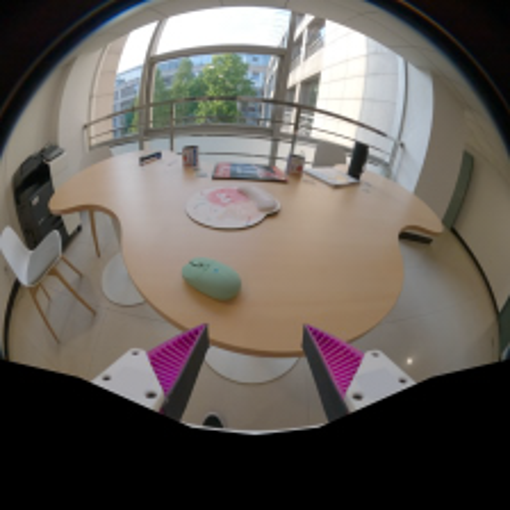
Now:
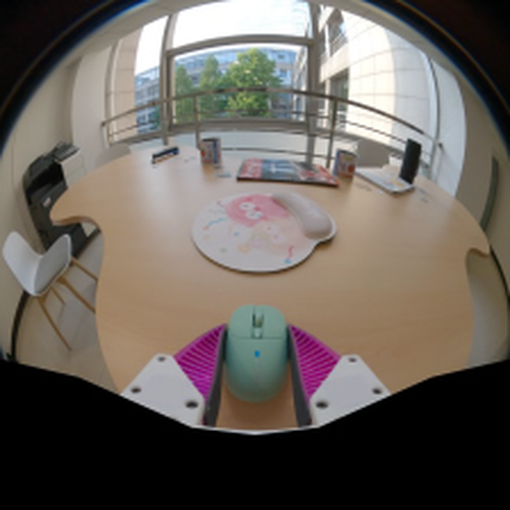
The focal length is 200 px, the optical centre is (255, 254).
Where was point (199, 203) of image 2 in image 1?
[187, 194]
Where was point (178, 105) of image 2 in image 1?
[155, 111]
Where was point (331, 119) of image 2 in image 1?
[294, 125]
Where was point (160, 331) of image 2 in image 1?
[173, 259]
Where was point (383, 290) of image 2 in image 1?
[310, 239]
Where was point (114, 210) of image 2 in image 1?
[120, 199]
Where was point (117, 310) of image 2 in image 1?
[140, 253]
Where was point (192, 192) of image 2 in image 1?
[180, 186]
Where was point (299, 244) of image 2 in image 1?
[254, 215]
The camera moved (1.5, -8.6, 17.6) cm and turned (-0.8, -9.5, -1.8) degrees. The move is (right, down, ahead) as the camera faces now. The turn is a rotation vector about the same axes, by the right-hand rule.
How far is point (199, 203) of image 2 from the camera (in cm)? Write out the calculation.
Same point in image 1: (187, 194)
Lens distortion: too large to triangulate
Depth by eye ≈ 40.5 cm
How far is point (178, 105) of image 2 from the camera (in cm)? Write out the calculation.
Same point in image 1: (155, 111)
Lens distortion: too large to triangulate
Depth by eye ≈ 156.0 cm
